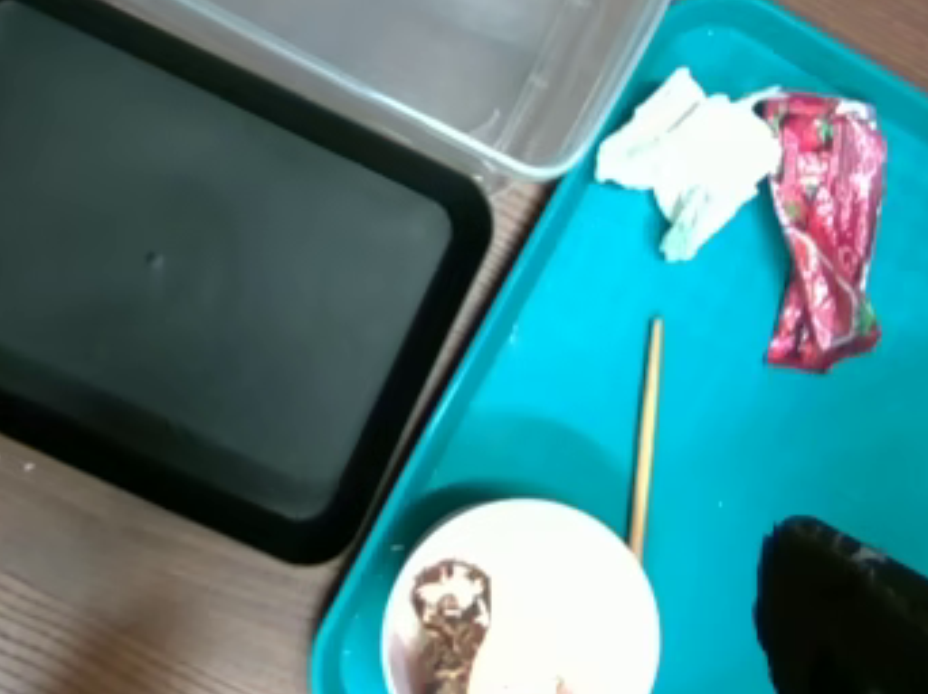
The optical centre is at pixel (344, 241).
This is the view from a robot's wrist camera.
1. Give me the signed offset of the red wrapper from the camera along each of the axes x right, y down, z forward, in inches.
(9.3, -1.3, 16.6)
